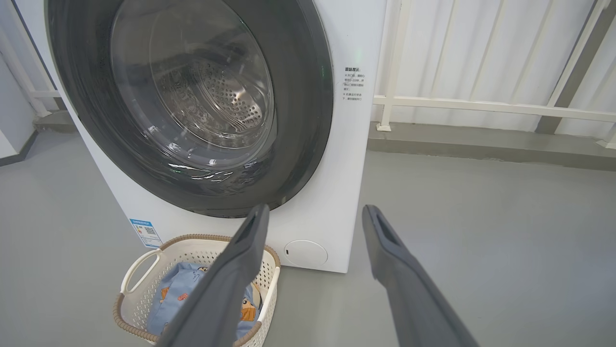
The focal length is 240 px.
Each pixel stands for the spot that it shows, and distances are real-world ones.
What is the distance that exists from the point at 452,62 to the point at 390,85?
0.921 ft

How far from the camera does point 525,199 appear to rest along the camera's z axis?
86.7cm

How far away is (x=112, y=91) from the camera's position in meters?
0.42

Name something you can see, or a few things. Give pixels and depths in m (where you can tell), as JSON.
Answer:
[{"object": "basket", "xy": [146, 258]}, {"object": "white railing", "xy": [481, 103], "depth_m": 1.076}]

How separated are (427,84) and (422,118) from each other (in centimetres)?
20.2

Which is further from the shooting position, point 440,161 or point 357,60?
point 440,161

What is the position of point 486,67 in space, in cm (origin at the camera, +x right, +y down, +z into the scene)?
(78.8, -45.3, 102.6)

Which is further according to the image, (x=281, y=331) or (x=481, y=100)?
(x=481, y=100)

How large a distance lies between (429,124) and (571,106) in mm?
616

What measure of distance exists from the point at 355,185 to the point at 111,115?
46.0 cm

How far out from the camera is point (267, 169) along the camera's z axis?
41.4cm

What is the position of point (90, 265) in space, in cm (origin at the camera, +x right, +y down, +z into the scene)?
(-59.6, 26.0, 64.6)

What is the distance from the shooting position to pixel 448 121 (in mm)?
1252

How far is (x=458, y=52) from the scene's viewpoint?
3.366 feet

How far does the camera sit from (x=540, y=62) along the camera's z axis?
0.97m

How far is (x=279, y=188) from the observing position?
0.42m

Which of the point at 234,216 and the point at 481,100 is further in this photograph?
the point at 481,100

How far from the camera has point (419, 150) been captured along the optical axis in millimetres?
1158
